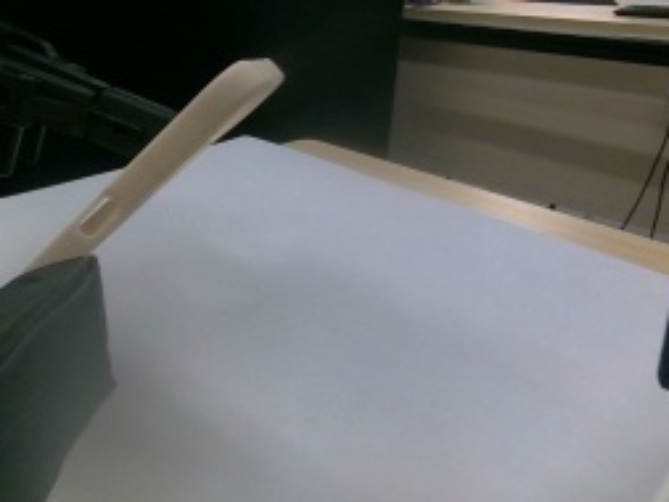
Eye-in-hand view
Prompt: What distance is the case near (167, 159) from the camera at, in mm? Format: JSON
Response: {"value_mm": 183}

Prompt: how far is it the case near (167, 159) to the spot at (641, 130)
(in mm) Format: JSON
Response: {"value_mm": 1456}

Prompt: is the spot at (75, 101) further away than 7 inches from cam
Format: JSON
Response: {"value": true}

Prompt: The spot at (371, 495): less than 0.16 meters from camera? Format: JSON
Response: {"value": false}

